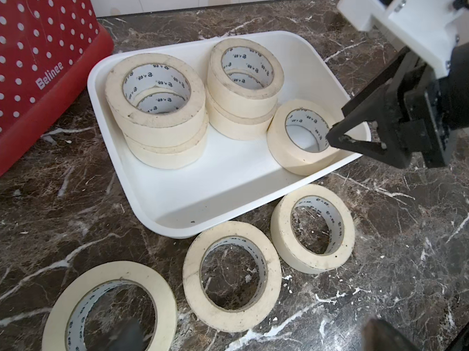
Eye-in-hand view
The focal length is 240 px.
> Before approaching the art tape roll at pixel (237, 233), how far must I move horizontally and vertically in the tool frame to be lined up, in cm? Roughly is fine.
2 cm left and 8 cm down.
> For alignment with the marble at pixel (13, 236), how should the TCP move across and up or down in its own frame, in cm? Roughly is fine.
27 cm left and 7 cm down.
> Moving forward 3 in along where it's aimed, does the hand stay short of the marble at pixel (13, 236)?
Yes.
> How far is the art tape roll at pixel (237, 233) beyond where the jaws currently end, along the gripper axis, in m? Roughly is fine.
~0.18 m.
